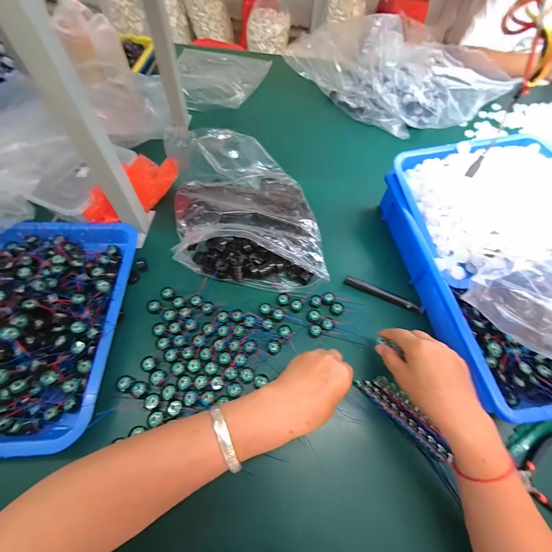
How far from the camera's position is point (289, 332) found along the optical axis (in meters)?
0.408

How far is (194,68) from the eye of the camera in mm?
819

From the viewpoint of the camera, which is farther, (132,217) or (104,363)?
(132,217)

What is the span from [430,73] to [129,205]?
0.683m

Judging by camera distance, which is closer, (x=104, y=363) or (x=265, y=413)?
(x=265, y=413)

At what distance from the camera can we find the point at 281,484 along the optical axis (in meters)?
0.332

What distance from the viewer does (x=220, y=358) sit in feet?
1.256

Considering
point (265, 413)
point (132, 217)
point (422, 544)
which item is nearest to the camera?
point (265, 413)

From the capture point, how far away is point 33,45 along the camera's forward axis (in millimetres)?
251

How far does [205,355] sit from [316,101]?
0.877m

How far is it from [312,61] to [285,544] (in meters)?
1.034

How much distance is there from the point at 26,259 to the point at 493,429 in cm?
60.1

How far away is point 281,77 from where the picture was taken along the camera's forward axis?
2.807 ft

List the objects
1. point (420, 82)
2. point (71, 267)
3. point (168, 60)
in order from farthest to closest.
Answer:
point (420, 82), point (168, 60), point (71, 267)

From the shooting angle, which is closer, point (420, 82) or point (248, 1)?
point (420, 82)

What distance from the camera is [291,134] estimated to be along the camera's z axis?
0.974m

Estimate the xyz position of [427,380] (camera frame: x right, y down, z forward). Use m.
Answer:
(0.160, 0.111, 0.287)

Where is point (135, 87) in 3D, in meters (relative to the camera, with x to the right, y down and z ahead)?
(-0.289, -0.387, 0.559)

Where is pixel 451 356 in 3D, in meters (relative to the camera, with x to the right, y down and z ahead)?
(0.194, 0.089, 0.300)

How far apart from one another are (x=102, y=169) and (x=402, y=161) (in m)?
0.484

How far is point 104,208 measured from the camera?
0.448m

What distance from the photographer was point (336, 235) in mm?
1028

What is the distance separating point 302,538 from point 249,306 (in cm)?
29.2
